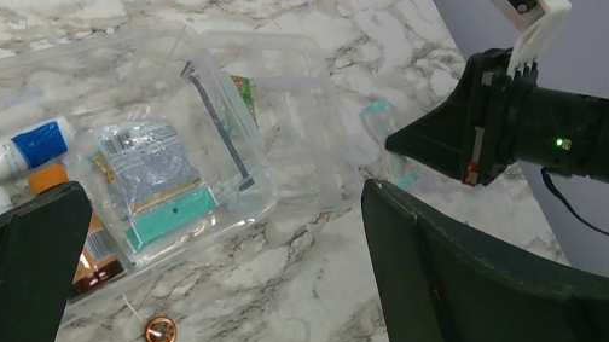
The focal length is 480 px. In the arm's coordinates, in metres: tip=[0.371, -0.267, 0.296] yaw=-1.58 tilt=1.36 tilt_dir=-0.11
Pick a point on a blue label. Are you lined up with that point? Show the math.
Blue label: at (42, 143)
Going straight down, the gripper lands at: (100, 294)
Error right in the picture: about -0.059 m
Error up in the picture: about 0.110 m
Picture right, in the arm's axes = (cos(yaw), sin(yaw)) = (cos(-1.58), sin(-1.58)) = (-0.009, -1.000)
Picture up, in the arm's axes = (-sin(yaw), cos(yaw)) = (1.000, -0.009)
Move = error right * picture right + error up * picture up = -0.059 * (-0.009, -1.000) + 0.110 * (1.000, -0.009) = (0.111, 0.058) m
Goal = tip + move = (0.371, -0.267) + (0.111, 0.058) = (0.482, -0.209) m
Distance to move = sqrt(0.111^2 + 0.058^2) = 0.125 m
Lined up (within 0.02 m)? 0.125 >= 0.02, so no
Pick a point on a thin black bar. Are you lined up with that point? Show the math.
Thin black bar: at (220, 131)
Going straight down, the gripper lands at: (100, 294)
Error right in the picture: about 0.076 m
Error up in the picture: about 0.130 m
Picture right, in the arm's axes = (cos(yaw), sin(yaw)) = (cos(-1.58), sin(-1.58)) = (-0.009, -1.000)
Picture up, in the arm's axes = (-sin(yaw), cos(yaw)) = (1.000, -0.009)
Move = error right * picture right + error up * picture up = 0.076 * (-0.009, -1.000) + 0.130 * (1.000, -0.009) = (0.129, -0.077) m
Goal = tip + move = (0.371, -0.267) + (0.129, -0.077) = (0.500, -0.344) m
Distance to move = sqrt(0.129^2 + (-0.077)^2) = 0.150 m
Lined up (within 0.02 m)? 0.150 >= 0.02, so no
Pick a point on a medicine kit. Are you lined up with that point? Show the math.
Medicine kit: at (1, 77)
Going straight down, the gripper lands at: (100, 294)
Error right in the picture: about -0.103 m
Error up in the picture: about 0.178 m
Picture right, in the arm's axes = (cos(yaw), sin(yaw)) = (cos(-1.58), sin(-1.58)) = (-0.009, -1.000)
Picture up, in the arm's axes = (-sin(yaw), cos(yaw)) = (1.000, -0.009)
Move = error right * picture right + error up * picture up = -0.103 * (-0.009, -1.000) + 0.178 * (1.000, -0.009) = (0.179, 0.101) m
Goal = tip + move = (0.371, -0.267) + (0.179, 0.101) = (0.550, -0.166) m
Distance to move = sqrt(0.179^2 + 0.101^2) = 0.206 m
Lined up (within 0.02 m)? 0.206 >= 0.02, so no
